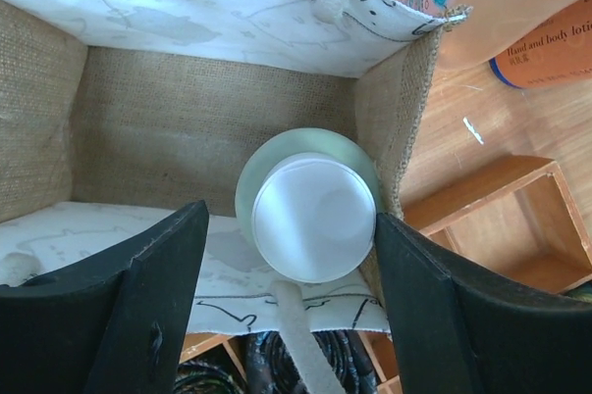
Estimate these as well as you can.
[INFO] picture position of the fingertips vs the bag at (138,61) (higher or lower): lower
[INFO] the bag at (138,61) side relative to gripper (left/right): left
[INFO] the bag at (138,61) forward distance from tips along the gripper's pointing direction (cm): 15.2
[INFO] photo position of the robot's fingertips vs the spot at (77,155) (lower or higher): lower
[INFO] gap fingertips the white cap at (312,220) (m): 0.018
